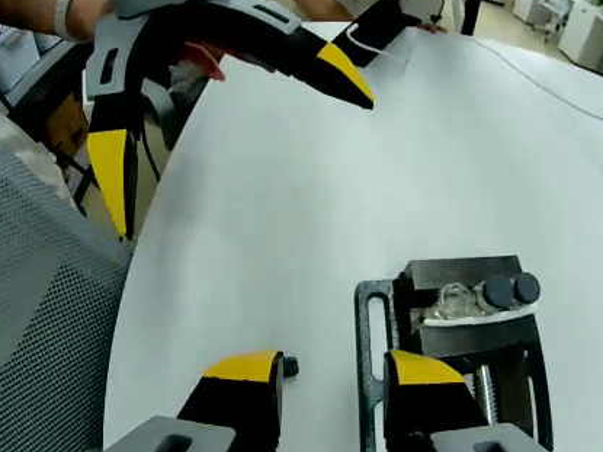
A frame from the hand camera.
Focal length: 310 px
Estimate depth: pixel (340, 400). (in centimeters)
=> ~17.1 centimeters
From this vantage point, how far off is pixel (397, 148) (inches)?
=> ~11.3 inches
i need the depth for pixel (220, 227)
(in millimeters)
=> ~249 millimeters
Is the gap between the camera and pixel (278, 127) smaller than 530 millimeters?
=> Yep
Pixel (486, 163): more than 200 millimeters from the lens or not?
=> Yep
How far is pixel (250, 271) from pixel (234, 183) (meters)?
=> ~0.089 meters
